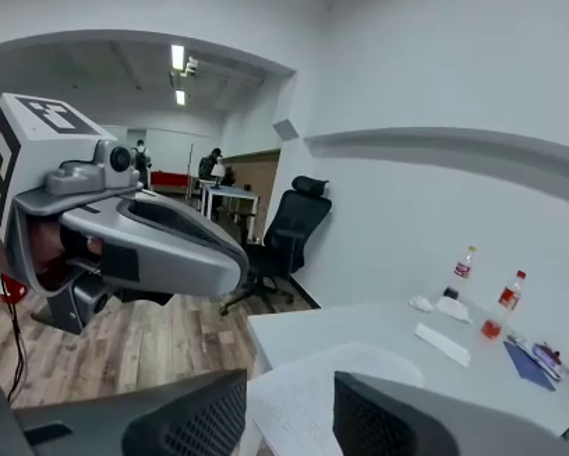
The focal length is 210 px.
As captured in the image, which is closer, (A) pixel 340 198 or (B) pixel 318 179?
(A) pixel 340 198

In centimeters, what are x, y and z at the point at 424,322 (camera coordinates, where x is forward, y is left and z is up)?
(50.9, -41.4, -26.0)

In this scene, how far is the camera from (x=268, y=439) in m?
0.17

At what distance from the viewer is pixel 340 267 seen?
5.329 ft

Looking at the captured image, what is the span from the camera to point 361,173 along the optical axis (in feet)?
5.08

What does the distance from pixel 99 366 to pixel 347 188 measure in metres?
2.04

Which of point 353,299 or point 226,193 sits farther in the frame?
point 226,193

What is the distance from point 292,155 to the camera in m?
2.22

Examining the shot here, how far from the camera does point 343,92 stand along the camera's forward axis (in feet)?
5.18

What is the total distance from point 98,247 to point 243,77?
4766mm

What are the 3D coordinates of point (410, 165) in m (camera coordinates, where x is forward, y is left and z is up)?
(1.187, -0.755, 0.402)

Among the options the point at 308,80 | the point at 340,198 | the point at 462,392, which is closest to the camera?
the point at 462,392

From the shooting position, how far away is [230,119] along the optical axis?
17.793 feet

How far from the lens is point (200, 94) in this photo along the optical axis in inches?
191.93

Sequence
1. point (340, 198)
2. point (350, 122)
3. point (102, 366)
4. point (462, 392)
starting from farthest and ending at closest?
1. point (340, 198)
2. point (350, 122)
3. point (102, 366)
4. point (462, 392)

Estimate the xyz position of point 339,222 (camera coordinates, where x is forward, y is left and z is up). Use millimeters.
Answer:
(1698, -444, 52)

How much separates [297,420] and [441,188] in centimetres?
124.1

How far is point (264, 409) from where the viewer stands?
208 millimetres

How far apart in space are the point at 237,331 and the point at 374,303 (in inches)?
44.37

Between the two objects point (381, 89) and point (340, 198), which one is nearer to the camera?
point (381, 89)

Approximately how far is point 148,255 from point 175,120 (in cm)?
614.0

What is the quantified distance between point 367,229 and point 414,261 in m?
0.42

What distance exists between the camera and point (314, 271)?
6.274 ft
